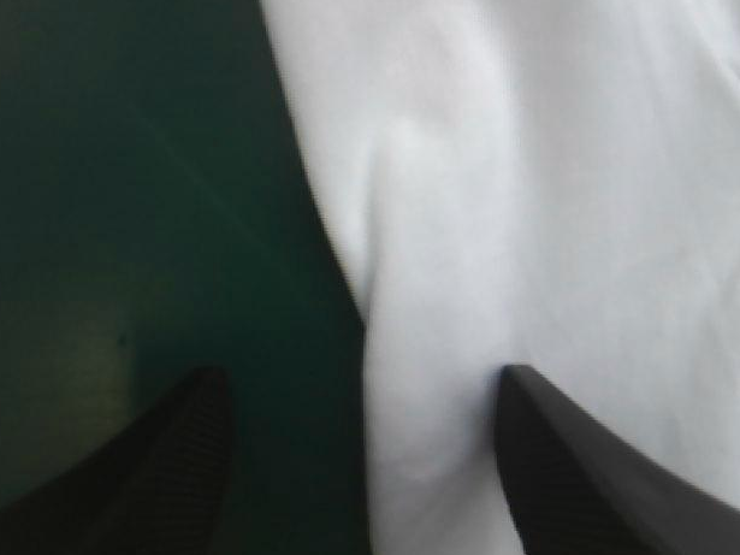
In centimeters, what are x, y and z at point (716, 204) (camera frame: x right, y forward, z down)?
(7.0, 12.2, -1.5)

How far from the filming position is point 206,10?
0.116m

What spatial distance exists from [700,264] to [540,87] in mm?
49

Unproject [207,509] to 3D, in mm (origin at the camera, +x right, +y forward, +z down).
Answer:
(-28, 106, 41)

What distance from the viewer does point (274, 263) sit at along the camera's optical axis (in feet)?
0.400

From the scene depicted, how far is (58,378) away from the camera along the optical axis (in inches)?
4.91

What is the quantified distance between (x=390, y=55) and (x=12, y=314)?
3.68 inches

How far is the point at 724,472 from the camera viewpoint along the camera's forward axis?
0.415 feet

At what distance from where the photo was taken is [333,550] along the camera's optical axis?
0.131 metres

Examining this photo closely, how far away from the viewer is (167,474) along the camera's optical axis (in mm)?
87

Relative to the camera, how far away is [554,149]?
121 millimetres

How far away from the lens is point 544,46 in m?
0.118

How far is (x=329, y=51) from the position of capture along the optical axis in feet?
0.381

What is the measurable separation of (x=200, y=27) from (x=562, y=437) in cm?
10.0

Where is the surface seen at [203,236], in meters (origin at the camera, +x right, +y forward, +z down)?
(-0.034, 0.121, -0.008)

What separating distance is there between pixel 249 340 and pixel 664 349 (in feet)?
0.281

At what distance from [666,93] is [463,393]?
0.238 feet
